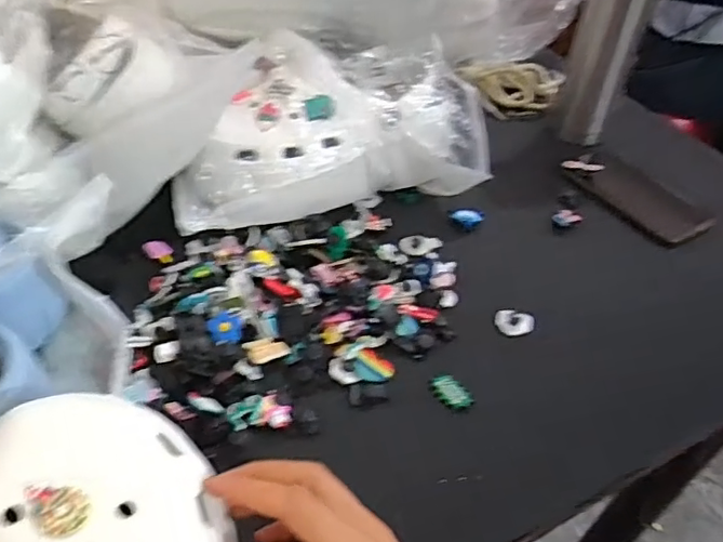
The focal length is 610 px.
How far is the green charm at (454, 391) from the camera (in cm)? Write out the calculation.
Edges: (436, 377), (468, 409)
True span ≈ 3.4 cm
Apparent span = √((468 - 436)² + (409 - 377)²) = 45 px
Depth = focal length × true span / apparent span = 610 × 3.4 / 45 = 46.1 cm
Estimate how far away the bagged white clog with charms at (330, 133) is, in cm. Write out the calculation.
Edges: (171, 183), (488, 133)
True span ≈ 29.5 cm
Apparent span = √((488 - 171)² + (183 - 133)²) = 321 px
Depth = focal length × true span / apparent span = 610 × 29.5 / 321 = 56.1 cm
